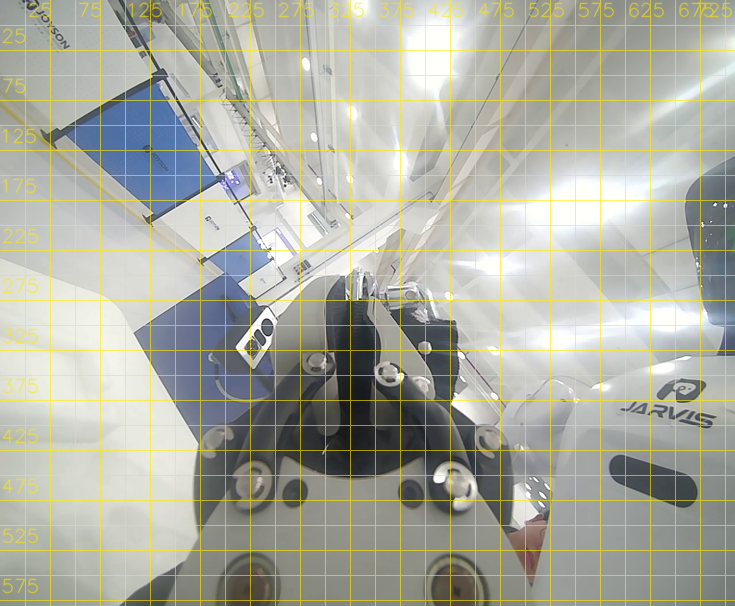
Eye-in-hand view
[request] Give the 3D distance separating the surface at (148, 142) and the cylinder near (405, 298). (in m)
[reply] 3.22
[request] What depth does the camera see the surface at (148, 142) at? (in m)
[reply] 2.34
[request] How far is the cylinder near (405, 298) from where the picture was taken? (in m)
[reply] 0.19
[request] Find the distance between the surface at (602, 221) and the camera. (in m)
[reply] 2.82
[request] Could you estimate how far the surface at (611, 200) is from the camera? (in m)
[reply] 2.42
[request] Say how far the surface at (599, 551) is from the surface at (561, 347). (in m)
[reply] 5.32
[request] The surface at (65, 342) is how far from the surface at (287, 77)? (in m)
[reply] 6.66
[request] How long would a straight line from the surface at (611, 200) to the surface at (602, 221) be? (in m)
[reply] 0.48
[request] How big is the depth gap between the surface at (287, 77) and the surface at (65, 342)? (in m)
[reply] 4.84
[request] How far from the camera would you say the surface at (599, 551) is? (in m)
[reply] 0.19
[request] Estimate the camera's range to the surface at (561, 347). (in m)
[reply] 4.41
